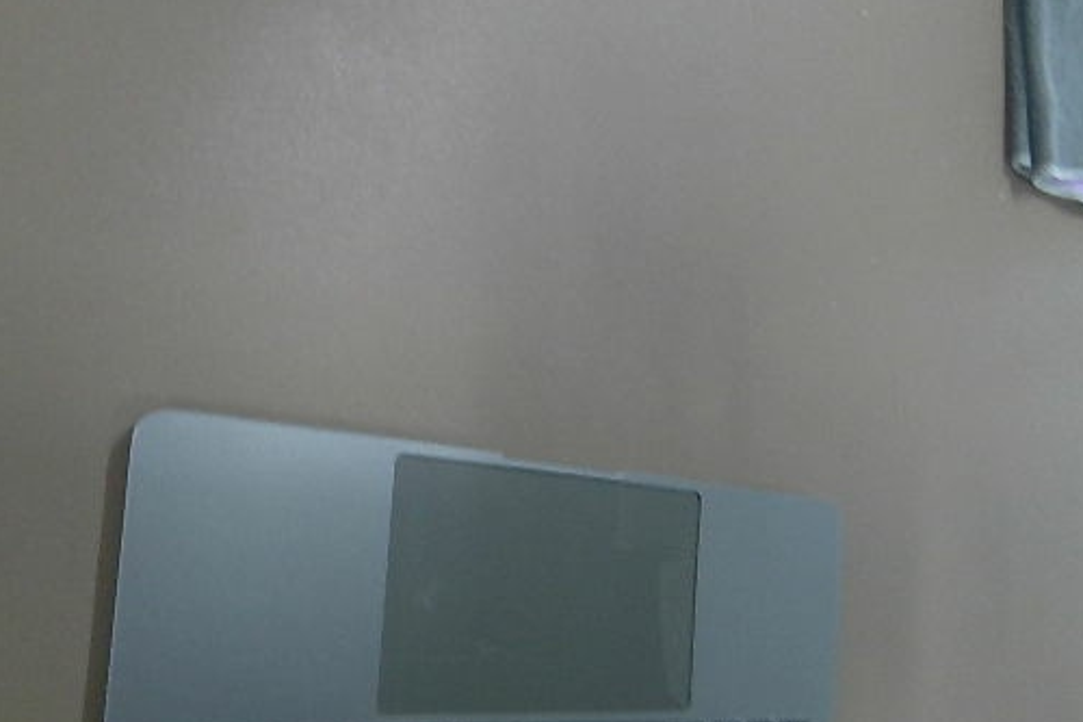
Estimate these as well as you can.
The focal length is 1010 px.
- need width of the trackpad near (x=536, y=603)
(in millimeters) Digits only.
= 86
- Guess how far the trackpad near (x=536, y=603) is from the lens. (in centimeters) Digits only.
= 35.7
